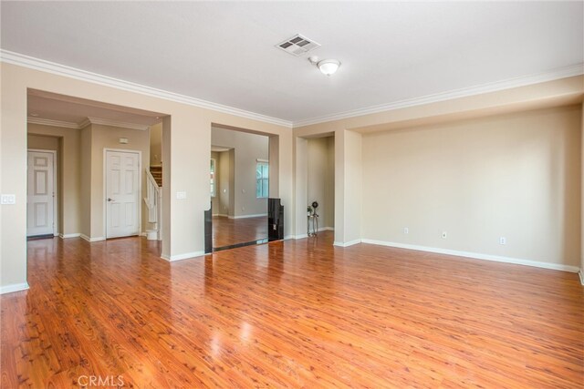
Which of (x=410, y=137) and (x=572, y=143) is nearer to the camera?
(x=572, y=143)

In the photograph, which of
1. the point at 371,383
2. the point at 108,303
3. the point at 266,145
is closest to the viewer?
the point at 371,383

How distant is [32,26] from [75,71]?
3.42 ft

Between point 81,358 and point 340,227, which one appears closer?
point 81,358

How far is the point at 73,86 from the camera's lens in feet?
12.6

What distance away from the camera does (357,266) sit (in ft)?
15.3

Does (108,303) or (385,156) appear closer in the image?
(108,303)

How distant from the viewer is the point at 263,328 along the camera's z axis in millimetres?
2631

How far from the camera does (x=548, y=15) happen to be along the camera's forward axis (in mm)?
2600

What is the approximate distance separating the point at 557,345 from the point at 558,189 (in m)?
3.06

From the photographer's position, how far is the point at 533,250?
15.3 ft

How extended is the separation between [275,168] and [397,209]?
2802mm

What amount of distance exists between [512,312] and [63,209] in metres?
8.61

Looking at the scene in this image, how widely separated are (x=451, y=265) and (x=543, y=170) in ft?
6.44

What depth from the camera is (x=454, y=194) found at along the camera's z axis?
5.39 m

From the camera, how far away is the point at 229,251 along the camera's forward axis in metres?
5.66

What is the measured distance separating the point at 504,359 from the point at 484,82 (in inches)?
142

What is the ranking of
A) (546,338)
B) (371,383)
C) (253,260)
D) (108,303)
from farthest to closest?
(253,260), (108,303), (546,338), (371,383)

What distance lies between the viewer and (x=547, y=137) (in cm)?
449

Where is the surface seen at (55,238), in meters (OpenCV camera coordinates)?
(-5.47, 1.01, 6.98)

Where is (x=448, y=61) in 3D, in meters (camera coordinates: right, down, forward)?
(1.83, -1.56, 3.54)

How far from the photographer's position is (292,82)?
429 centimetres

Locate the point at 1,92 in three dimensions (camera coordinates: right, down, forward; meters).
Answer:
(-3.21, -1.13, 3.34)
